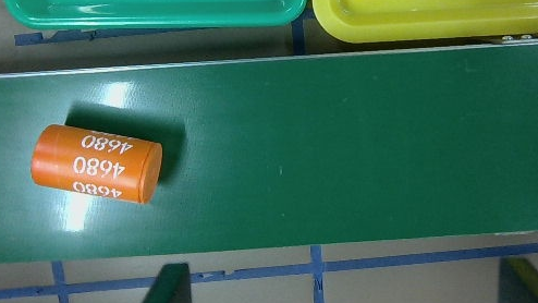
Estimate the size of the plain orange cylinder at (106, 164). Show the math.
True span ≈ 9.1 cm
Edges: (34, 152), (158, 174)
Span in pixels = √((158 - 34)² + (174 - 152)²) = 126 px
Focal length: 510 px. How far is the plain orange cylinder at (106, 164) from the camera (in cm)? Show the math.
Distance = focal length · true span / span in pixels = 510 · 9.1 / 126 = 36.8 cm
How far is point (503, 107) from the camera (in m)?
0.388
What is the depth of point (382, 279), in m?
0.483
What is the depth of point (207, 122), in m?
0.391
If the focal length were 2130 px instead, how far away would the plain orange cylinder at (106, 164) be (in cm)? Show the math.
Distance = focal length · true span / span in pixels = 2130 · 9.1 / 126 = 153.8 cm
